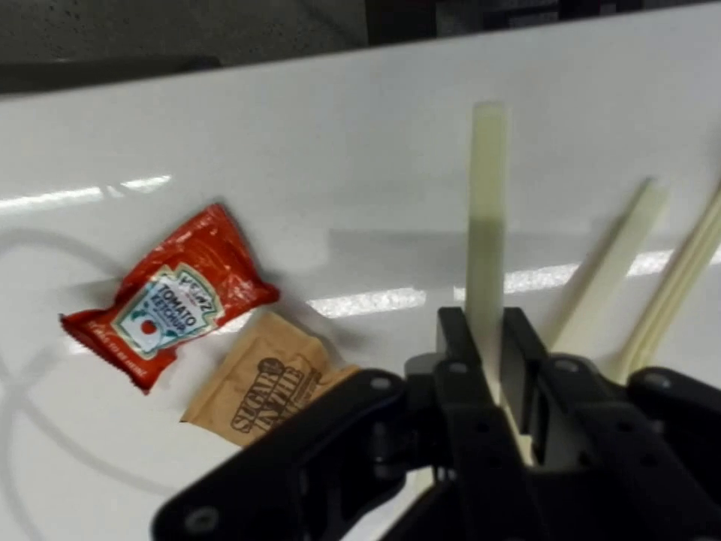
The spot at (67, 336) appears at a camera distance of 0.200 m.
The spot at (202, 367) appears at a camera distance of 0.206 m.
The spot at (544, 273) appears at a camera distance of 0.197 m.
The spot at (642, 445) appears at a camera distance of 0.091 m.
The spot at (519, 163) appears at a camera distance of 0.182 m.
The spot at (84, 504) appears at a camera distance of 0.229 m.
